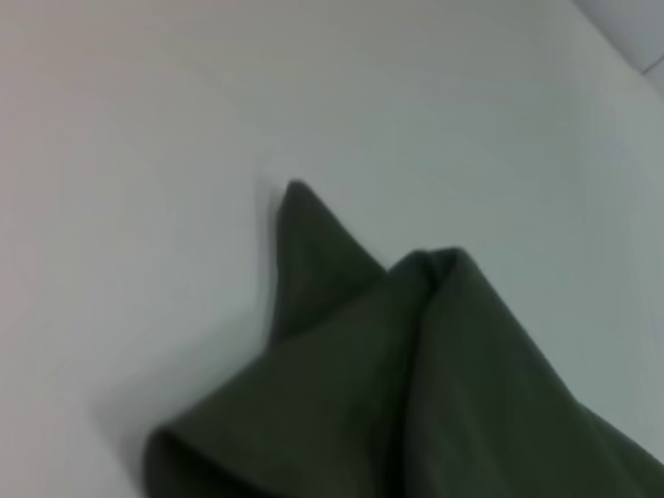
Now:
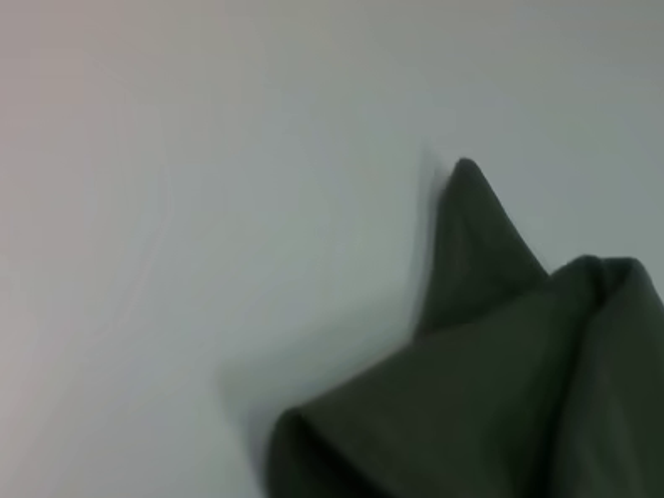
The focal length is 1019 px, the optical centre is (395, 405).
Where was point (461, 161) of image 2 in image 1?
[293, 183]
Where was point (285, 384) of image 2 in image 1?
[153, 405]
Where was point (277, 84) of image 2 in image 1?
[110, 136]
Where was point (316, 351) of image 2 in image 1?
[178, 371]
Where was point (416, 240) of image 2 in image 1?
[260, 258]
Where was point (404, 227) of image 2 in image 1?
[247, 247]
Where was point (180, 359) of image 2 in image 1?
[54, 397]
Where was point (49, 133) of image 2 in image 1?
out of view
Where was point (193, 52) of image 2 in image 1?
[28, 119]
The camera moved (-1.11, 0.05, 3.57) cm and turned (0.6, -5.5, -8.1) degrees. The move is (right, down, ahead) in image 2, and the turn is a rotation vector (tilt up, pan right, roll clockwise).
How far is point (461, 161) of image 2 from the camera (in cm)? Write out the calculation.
In image 1: (293, 183)
Lens distortion: small
Corrected for the turn = (293, 183) rotated by (-0.6, 5.5, 8.1) degrees = (422, 190)
Parallax in x = 422 - 461 = -39 px
Pixels from centre = 422 - 395 = 27 px
Depth = (focal length · move right - pixels from centre · move ahead) / parallax = (1019 · (-1.11) - 27 · 3.57) / (-39) = (-1131.09 - 96.39) / (-39) = -1227.48 / (-39) = 31.5 cm
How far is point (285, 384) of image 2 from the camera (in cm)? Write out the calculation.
In image 1: (153, 405)
Lens distortion: small
Corrected for the turn = (153, 405) rotated by (-0.6, 5.5, 8.1) degrees = (256, 389)
Parallax in x = 256 - 285 = -29 px
Pixels from centre = 256 - 395 = -139 px
Depth = (focal length · move right - pixels from centre · move ahead) / parallax = (1019 · (-1.11) - (-139) · 3.57) / (-29) = (-1131.09 - (-496.23)) / (-29) = -634.86 / (-29) = 21.9 cm
